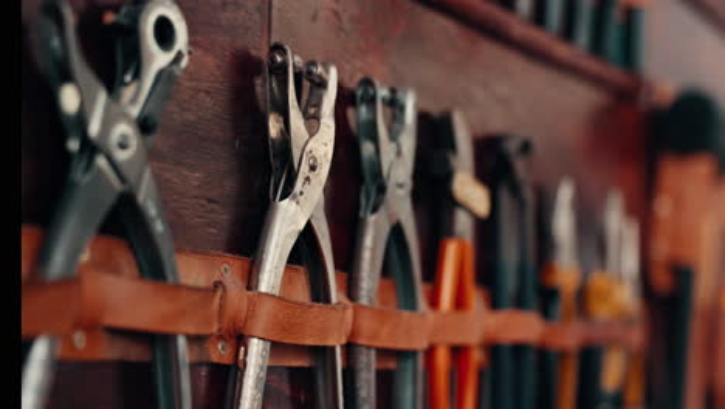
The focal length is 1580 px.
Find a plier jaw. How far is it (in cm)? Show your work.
Position in the image: (299, 127)
Edges: (285, 45), (301, 217)
Size in pixels = sqrt((301 - 285)^2 + (217 - 45)^2) = 173 px
Real size ≈ 8.5 cm
Depth = focal length * real size / size in pixels = 1580 * 8.5 / 173 = 77.6 cm
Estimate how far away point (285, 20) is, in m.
0.822
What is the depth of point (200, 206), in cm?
76.8
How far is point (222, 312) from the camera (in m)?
0.745
